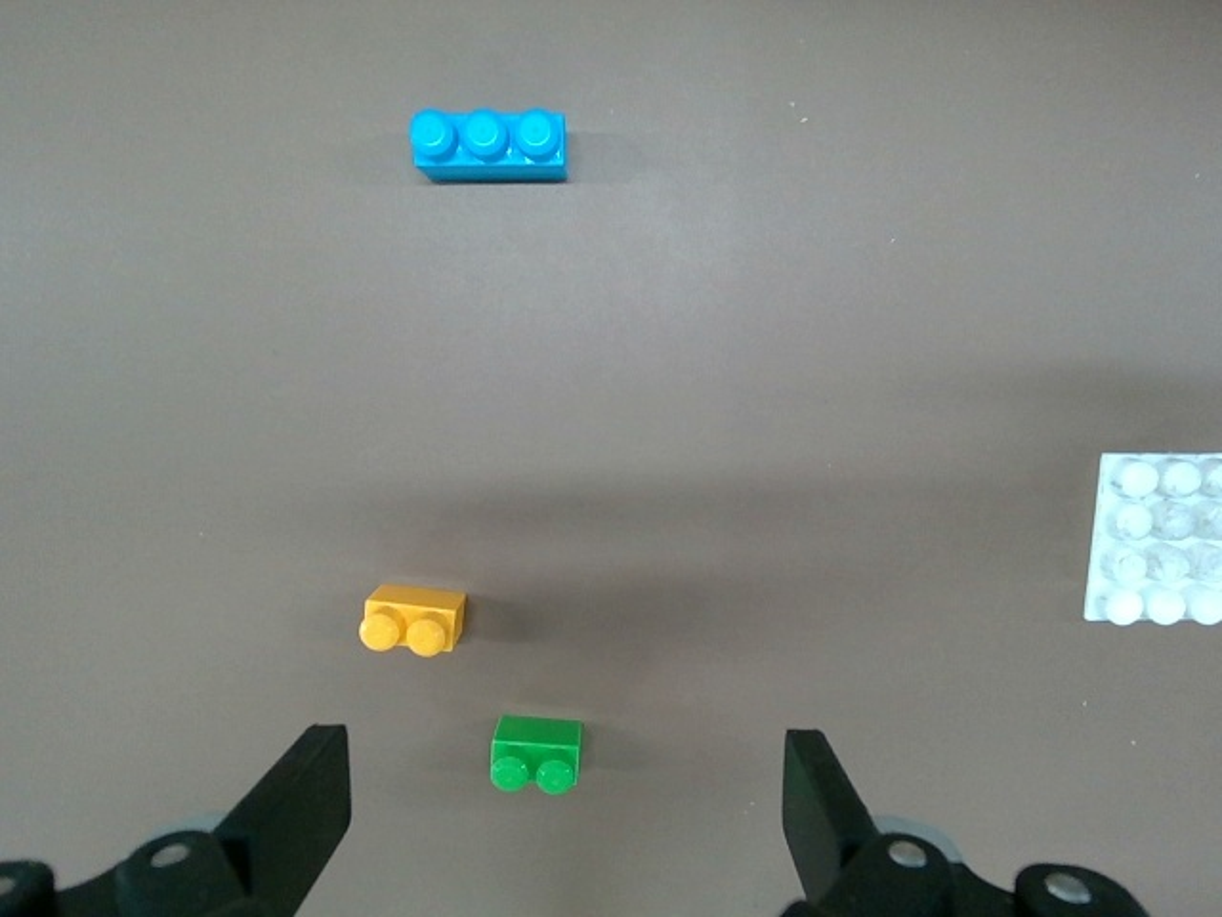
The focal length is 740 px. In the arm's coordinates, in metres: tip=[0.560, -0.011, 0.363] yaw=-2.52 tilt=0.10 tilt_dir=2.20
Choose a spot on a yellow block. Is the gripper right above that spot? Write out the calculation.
Yellow block: pixel (417, 619)
Spot straight below the gripper: (601, 457)
Offset right in the picture ≈ -0.127 m
Offset up in the picture ≈ -0.101 m
Picture right, in the arm's axes = (cos(yaw), sin(yaw)) = (cos(-2.52), sin(-2.52)) = (-0.813, -0.582)
Picture up, in the arm's axes = (-sin(yaw), cos(yaw)) = (0.582, -0.813)
Move = offset right × picture right + offset up × picture up = -0.127 × (-0.813, -0.582) + (-0.101) × (0.582, -0.813) = (0.044, 0.156) m
Goal = tip + move = (0.560, -0.011) + (0.044, 0.156) = (0.604, 0.145) m
Length of the move = √(0.044² + 0.156²) = 0.162 m
Lined up (within 0.02 m)? 0.162 ≥ 0.02, so no
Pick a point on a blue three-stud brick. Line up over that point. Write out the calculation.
Blue three-stud brick: pixel (485, 144)
Spot straight below the gripper: (601, 457)
Offset right in the picture ≈ -0.063 m
Offset up in the picture ≈ 0.200 m
Picture right, in the arm's axes = (cos(yaw), sin(yaw)) = (cos(-2.52), sin(-2.52)) = (-0.813, -0.582)
Picture up, in the arm's axes = (-sin(yaw), cos(yaw)) = (0.582, -0.813)
Move = offset right × picture right + offset up × picture up = -0.063 × (-0.813, -0.582) + 0.200 × (0.582, -0.813) = (0.168, -0.126) m
Goal = tip + move = (0.560, -0.011) + (0.168, -0.126) = (0.728, -0.137) m
Length of the move = √(0.168² + (-0.126)²) = 0.210 m
Lined up before moving (within 0.02 m)? 0.210 ≥ 0.02, so no
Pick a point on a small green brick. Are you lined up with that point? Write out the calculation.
Small green brick: pixel (537, 749)
Spot straight below the gripper: (601, 457)
Offset right in the picture ≈ -0.050 m
Offset up in the picture ≈ -0.203 m
Picture right, in the arm's axes = (cos(yaw), sin(yaw)) = (cos(-2.52), sin(-2.52)) = (-0.813, -0.582)
Picture up, in the arm's axes = (-sin(yaw), cos(yaw)) = (0.582, -0.813)
Move = offset right × picture right + offset up × picture up = -0.050 × (-0.813, -0.582) + (-0.203) × (0.582, -0.813) = (-0.077, 0.194) m
Goal = tip + move = (0.560, -0.011) + (-0.077, 0.194) = (0.483, 0.183) m
Length of the move = √((-0.077)² + 0.194²) = 0.209 m
Lined up (within 0.02 m)? 0.209 ≥ 0.02, so no
